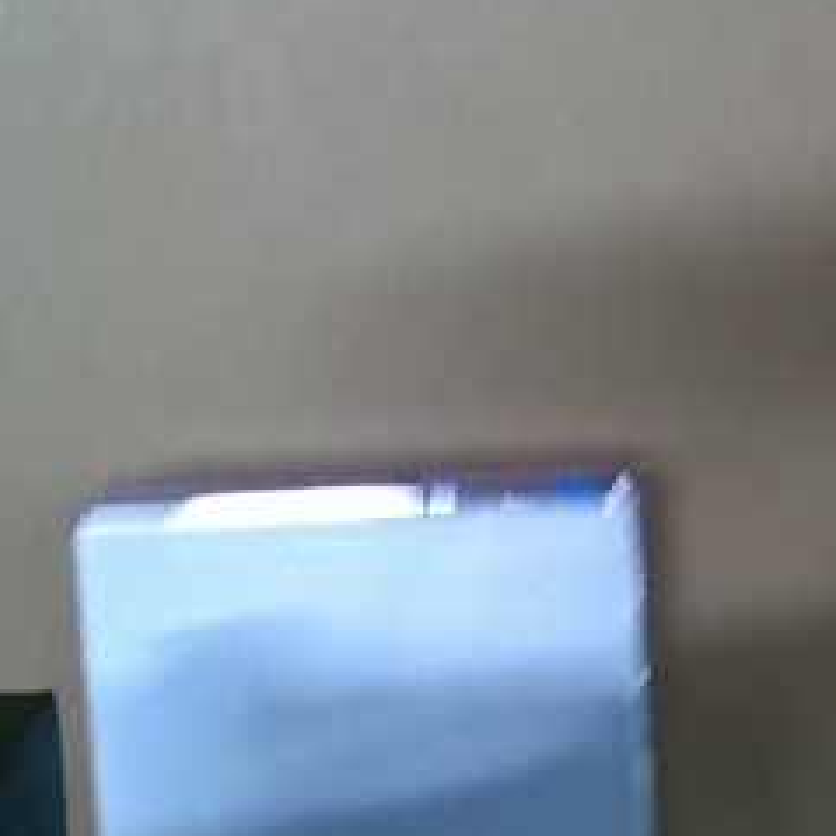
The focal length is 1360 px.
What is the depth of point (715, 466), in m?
0.190
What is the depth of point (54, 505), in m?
0.197
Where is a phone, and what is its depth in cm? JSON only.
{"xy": [365, 683], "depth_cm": 18.1}
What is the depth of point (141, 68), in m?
0.191
